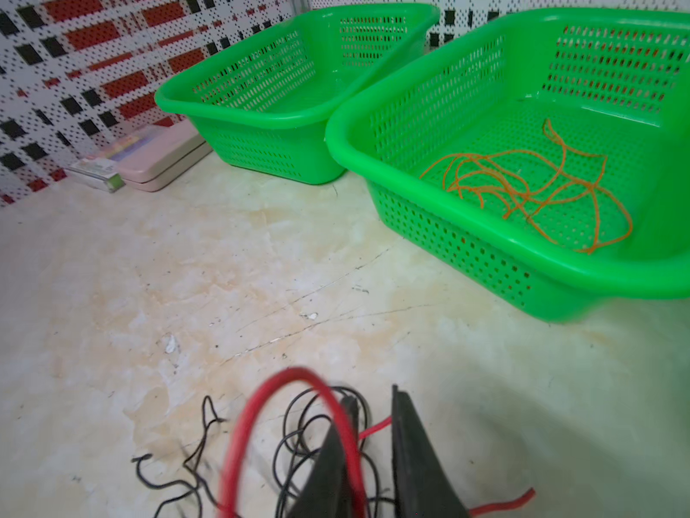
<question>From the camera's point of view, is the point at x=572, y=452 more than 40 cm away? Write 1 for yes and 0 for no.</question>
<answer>0</answer>
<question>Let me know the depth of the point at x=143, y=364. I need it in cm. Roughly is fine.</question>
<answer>It's 25 cm away.</answer>
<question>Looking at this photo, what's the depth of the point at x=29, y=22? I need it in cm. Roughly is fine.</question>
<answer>I'd estimate 45 cm.</answer>
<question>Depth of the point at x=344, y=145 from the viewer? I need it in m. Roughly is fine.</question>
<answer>The point at x=344, y=145 sits about 0.21 m away.</answer>
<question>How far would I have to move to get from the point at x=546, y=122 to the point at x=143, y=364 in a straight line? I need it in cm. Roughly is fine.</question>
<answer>Around 49 cm, point to point.</answer>
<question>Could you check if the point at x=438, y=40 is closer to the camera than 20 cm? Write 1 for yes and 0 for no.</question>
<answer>0</answer>
